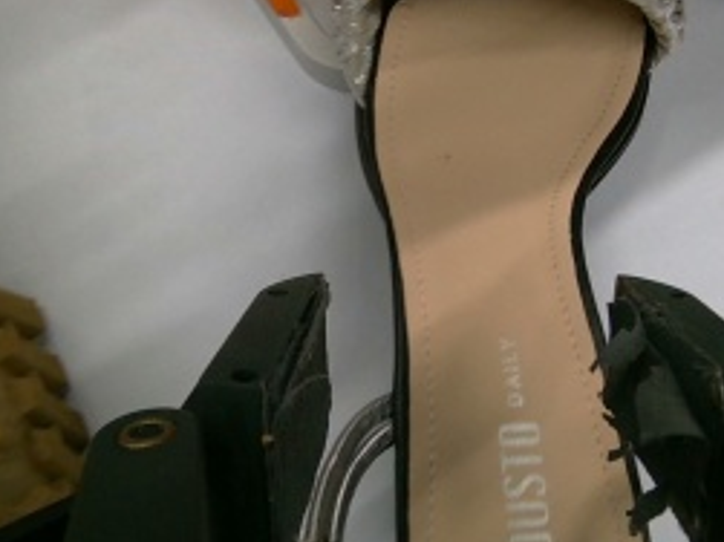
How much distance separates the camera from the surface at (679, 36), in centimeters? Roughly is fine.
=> about 17 cm
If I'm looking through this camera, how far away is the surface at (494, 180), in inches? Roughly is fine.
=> about 6 in
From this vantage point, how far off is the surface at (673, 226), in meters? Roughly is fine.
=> about 0.19 m
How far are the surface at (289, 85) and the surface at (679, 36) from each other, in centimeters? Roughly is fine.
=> about 12 cm
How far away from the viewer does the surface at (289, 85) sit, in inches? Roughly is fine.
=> about 8 in
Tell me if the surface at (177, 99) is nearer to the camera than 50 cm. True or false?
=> true
